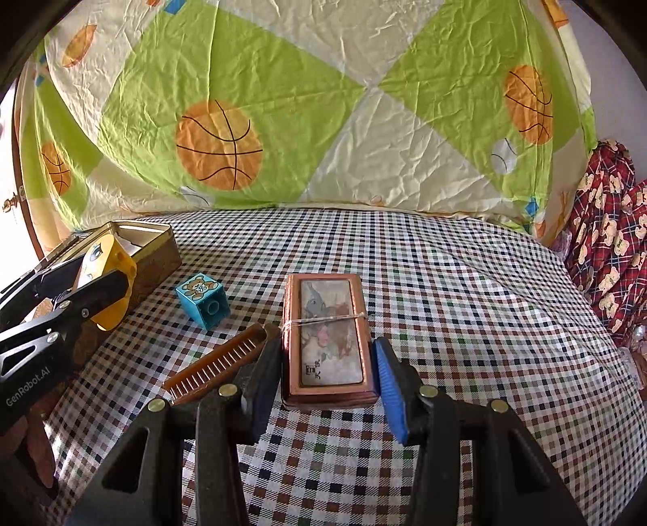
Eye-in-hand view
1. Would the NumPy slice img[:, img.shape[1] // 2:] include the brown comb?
No.
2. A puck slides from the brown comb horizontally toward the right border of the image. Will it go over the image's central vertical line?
Yes.
